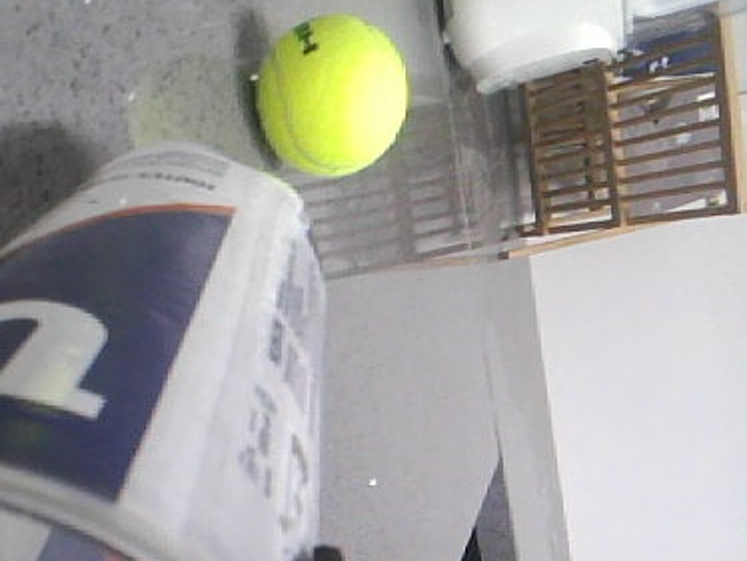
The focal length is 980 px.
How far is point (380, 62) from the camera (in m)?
0.383
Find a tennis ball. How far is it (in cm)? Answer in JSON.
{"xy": [334, 76], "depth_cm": 37.5}
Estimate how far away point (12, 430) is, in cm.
9.5
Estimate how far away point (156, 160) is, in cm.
19.5
